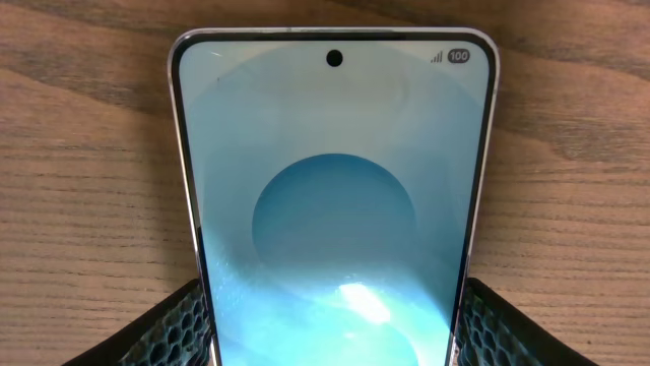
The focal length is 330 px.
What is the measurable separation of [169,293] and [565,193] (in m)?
0.115

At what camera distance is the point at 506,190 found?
0.290 ft

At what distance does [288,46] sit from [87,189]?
0.064 m

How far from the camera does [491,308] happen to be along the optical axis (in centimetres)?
8.1

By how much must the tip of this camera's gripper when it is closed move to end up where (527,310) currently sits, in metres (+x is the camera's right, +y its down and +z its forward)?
(0.063, 0.006, 0.007)

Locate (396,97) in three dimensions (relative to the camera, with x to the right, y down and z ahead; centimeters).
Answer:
(1.6, -1.9, 7.4)

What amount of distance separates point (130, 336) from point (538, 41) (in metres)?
0.107

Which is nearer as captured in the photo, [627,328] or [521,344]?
[521,344]

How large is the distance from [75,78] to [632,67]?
5.19 inches

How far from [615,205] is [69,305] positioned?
6.27 inches

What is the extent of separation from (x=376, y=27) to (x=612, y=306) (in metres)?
0.112

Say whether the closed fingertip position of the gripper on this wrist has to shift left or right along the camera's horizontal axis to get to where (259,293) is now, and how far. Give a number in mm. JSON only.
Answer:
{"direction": "left", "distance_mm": 18}

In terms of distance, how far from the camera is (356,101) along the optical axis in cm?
7.4

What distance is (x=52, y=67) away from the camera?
75mm

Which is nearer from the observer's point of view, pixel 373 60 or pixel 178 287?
pixel 373 60

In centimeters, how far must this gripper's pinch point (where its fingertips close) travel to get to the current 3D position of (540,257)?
6.5

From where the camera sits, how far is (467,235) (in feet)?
0.285

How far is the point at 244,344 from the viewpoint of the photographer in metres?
0.096

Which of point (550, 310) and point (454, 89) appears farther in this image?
point (550, 310)

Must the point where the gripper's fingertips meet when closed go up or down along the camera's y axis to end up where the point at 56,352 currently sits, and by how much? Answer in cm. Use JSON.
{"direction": "down", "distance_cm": 1.9}

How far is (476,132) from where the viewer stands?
7.8 cm

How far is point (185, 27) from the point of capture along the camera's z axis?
0.239ft

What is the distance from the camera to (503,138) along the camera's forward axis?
0.274 feet

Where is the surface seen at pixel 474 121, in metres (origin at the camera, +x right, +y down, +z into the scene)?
(0.035, -0.015, 0.077)

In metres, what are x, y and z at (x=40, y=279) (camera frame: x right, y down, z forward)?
(-0.082, 0.027, 0.093)
